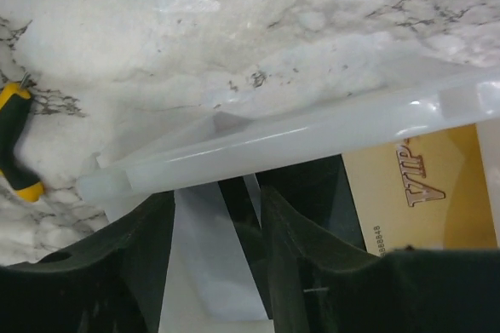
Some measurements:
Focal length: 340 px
> How far from the camera would you say the gold card is in centimeters? Reply in plain English.
From the lens, the gold card is about 13.3 cm away.
